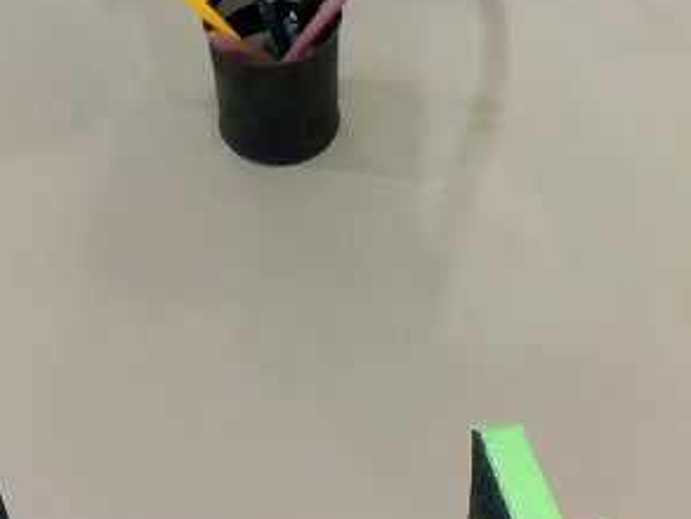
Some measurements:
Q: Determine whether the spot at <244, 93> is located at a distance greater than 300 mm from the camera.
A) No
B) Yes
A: B
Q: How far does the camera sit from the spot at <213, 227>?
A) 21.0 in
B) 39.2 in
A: A
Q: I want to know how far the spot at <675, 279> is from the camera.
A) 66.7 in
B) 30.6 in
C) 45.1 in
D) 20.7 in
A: D
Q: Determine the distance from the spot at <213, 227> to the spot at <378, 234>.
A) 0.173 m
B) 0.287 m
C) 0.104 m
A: C
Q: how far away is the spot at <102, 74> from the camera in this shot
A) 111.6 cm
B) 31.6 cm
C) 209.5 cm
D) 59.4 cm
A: D
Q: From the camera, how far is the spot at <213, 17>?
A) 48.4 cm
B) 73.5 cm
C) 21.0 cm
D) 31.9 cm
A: A
